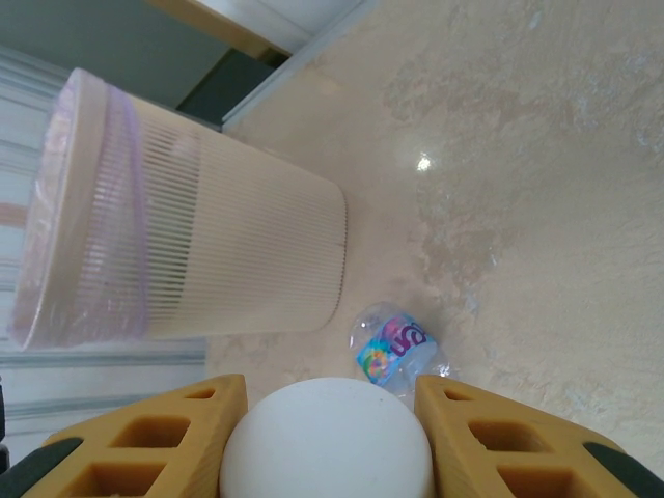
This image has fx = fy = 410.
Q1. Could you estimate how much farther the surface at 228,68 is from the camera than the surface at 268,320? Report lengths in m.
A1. 2.476 m

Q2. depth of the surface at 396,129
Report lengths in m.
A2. 0.470 m

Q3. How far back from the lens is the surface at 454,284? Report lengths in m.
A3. 0.381 m

